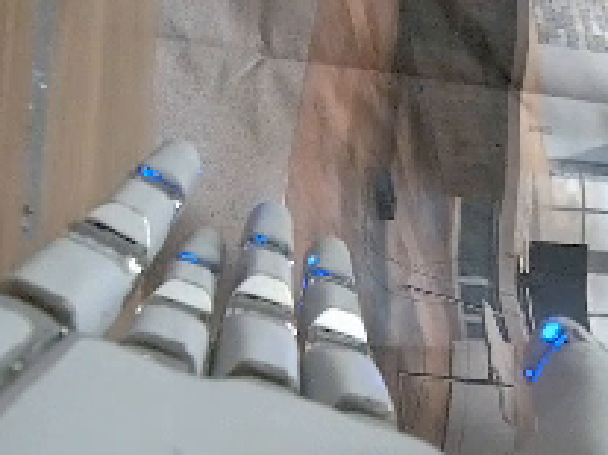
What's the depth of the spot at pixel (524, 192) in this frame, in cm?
54.6 centimetres.
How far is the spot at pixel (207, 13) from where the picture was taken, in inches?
21.0 inches.
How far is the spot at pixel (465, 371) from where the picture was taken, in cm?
49.4 centimetres.
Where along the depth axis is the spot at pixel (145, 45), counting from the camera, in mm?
449 millimetres.
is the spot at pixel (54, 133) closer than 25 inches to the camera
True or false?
True.
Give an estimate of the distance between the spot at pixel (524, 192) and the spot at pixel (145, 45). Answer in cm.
32.2 centimetres.
